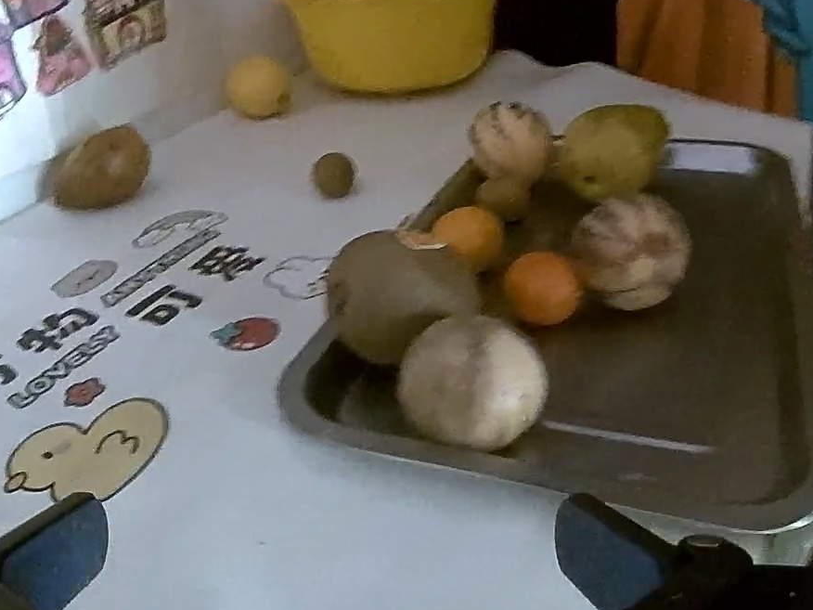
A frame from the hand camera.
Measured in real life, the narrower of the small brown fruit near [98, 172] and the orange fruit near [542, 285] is the orange fruit.
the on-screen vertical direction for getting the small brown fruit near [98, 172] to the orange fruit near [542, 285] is down
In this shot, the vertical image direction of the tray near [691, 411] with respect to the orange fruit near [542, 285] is down.
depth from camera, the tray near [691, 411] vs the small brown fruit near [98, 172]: closer
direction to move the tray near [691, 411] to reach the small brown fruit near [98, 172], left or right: left
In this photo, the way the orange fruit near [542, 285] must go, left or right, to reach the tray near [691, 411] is right.
